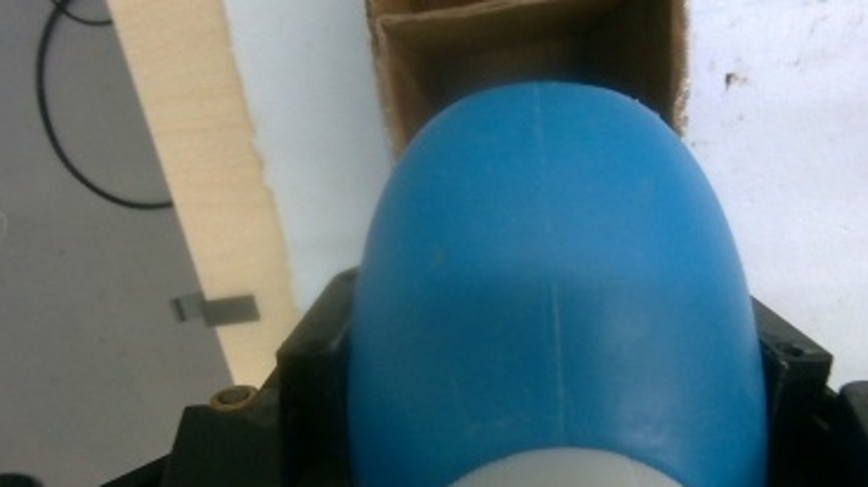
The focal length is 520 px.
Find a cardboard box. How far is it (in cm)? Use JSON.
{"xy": [578, 50], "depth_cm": 31.1}
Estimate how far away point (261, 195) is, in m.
0.37
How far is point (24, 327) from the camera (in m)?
1.11
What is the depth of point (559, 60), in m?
0.31
